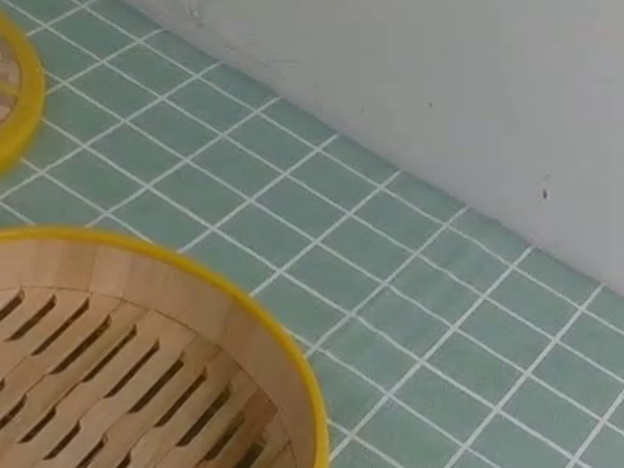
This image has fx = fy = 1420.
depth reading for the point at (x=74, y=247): 70.2 cm
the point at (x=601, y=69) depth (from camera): 84.4 cm
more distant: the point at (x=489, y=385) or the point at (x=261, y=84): the point at (x=261, y=84)
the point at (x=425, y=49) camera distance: 90.1 cm
